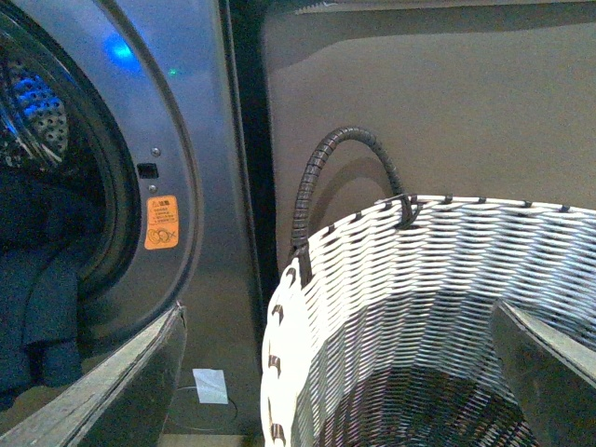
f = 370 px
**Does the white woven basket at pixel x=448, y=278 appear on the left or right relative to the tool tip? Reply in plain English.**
Easy: right.

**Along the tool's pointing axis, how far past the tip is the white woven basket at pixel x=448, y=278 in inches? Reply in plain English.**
Close to 9.8 inches.

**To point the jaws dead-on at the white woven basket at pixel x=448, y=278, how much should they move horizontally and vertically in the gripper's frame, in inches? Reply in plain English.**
The gripper should go 6.2 inches to the right and 7.2 inches down.

